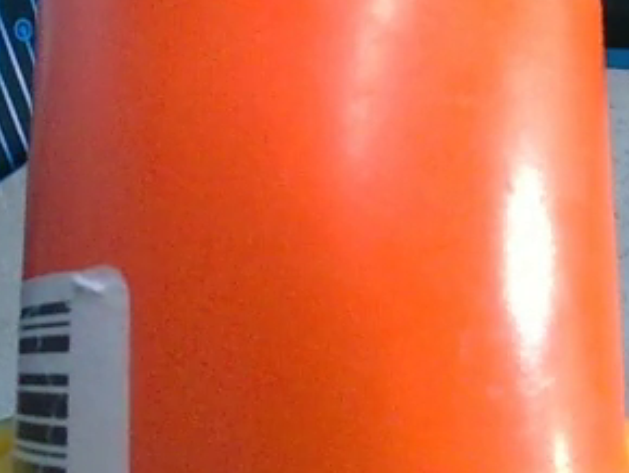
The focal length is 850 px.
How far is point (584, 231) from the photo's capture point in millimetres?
61

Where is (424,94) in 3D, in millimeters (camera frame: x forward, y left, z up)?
(54, -7, 9)

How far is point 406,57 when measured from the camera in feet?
0.177

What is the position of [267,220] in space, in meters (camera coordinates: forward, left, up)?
(0.052, 0.003, 0.001)

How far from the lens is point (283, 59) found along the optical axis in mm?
53

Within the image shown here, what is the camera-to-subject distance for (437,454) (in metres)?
0.053

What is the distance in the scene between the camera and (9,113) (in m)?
0.661

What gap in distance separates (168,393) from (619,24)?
680mm

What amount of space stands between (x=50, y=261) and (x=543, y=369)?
3.4cm

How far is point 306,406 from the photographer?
0.051 metres

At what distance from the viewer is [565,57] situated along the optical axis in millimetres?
61

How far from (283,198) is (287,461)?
1.6cm

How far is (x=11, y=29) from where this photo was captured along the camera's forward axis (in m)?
0.648

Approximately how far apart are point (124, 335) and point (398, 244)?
18mm

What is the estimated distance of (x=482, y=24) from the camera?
56 mm

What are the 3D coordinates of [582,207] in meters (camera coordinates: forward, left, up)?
(0.061, -0.019, 0.002)
